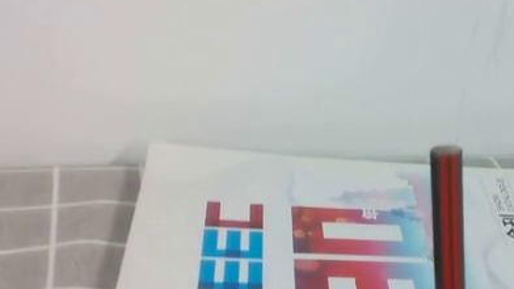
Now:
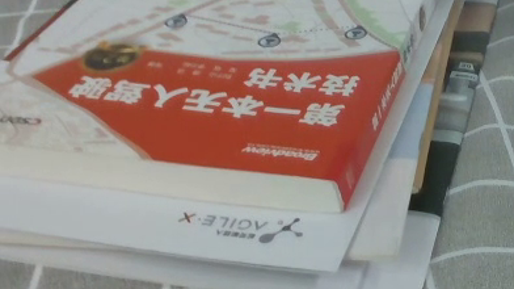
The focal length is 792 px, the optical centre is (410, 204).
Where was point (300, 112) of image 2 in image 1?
out of view
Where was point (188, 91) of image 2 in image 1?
out of view
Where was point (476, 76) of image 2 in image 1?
out of view
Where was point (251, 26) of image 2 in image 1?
out of view
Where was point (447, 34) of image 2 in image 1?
out of view
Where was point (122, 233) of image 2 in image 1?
out of view
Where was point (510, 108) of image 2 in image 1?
out of view
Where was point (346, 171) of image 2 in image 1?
out of view
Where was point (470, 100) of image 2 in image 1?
out of view
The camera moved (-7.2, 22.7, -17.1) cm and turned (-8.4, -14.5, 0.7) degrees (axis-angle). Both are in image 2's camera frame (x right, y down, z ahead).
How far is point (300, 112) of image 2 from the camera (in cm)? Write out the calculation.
Same point in image 1: out of view, so can't triangulate
Estimated depth ~ 33.1 cm
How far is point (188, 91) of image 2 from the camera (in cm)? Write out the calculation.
Same point in image 1: out of view, so can't triangulate
Estimated depth ~ 34.5 cm
